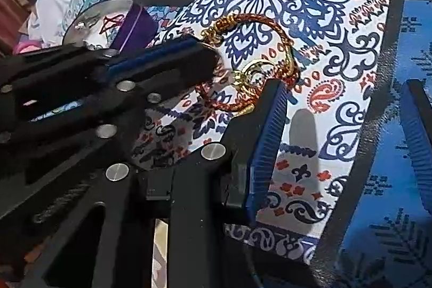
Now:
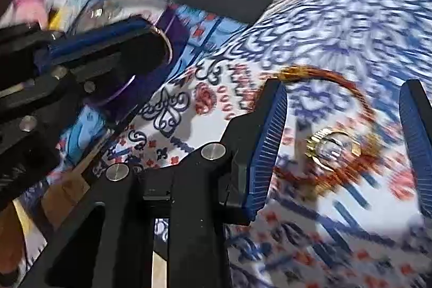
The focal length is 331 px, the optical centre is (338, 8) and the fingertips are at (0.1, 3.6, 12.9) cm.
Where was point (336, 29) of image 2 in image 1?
out of view
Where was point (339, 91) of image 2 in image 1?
[261, 28]
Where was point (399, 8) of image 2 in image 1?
out of view
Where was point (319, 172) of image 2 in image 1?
[247, 99]
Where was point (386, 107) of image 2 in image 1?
[300, 34]
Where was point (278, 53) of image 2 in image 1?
[214, 11]
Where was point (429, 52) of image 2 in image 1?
out of view
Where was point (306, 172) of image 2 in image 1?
[237, 100]
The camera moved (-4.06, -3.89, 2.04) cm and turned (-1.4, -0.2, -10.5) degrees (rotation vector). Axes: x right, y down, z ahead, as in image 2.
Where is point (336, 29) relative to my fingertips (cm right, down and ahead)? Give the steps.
Match in image 1: out of view, so can't triangulate
Depth ≈ 16.7 cm
Right of the camera = (x - centre x) · depth / focal length = (336 - 338) · 16.7 / 331 = -0.1 cm
Down from the camera = (y - centre y) · depth / focal length = (29 - 8) · 16.7 / 331 = 1.1 cm
Offset = (right, down, depth) - fingertips = (-0.1, 1.1, 16.7) - (0.1, 3.6, 12.9) = (-0.2, -2.5, 3.8) cm
Between the fingers? no
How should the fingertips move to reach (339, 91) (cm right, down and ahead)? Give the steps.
Match in image 1: (261, 28)
Lens distortion: small
Without the rotation = (261, 28) rotated by (1.4, 0.2, 10.5) degrees = (261, 6)
Disparity in y = 6 - 91 = -85 px
Pixels from centre = 6 - 8 = -2 px
Depth = (focal length · move down - pixels from centre · move ahead) / disparity = (331 · (-3.89) - (-2) · 2.04) / (-85) = (-1287.59 - (-4.08)) / (-85) = -1283.51 / (-85) = 15.1 cm
Right of the camera = (x - centre x) · depth / focal length = (339 - 338) · 15.1 / 331 = 0.0 cm
Down from the camera = (y - centre y) · depth / focal length = (91 - 8) · 15.1 / 331 = 3.8 cm
Offset = (right, down, depth) - fingertips = (0.0, 3.8, 15.1) - (0.1, 3.6, 12.9) = (-0.1, 0.2, 2.2) cm
Between the fingers? no
